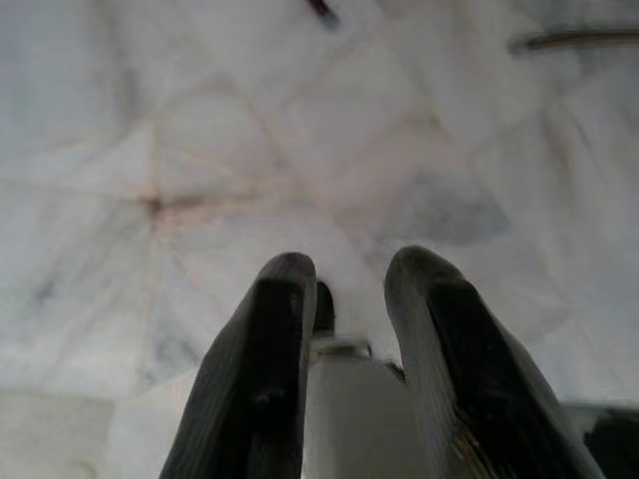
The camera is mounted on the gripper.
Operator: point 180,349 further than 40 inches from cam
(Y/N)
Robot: N.
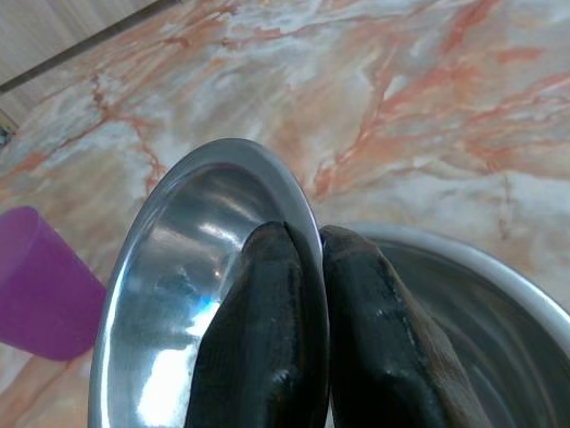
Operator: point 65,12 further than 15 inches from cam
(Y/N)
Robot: Y.
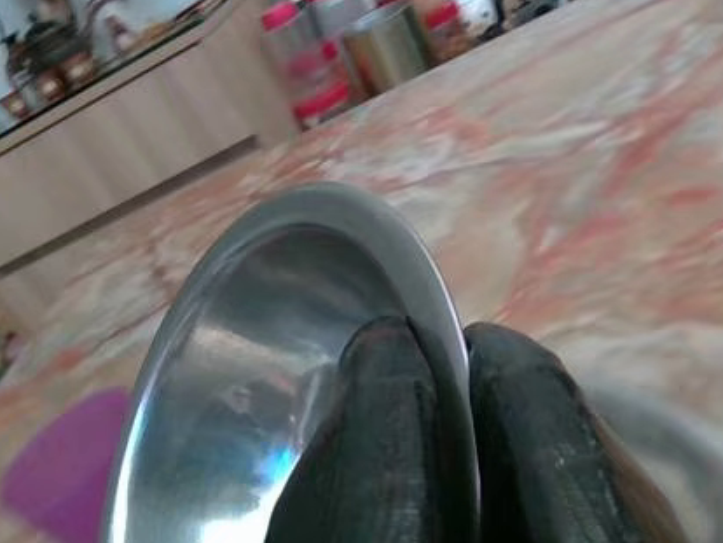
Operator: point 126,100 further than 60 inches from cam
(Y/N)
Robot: N.
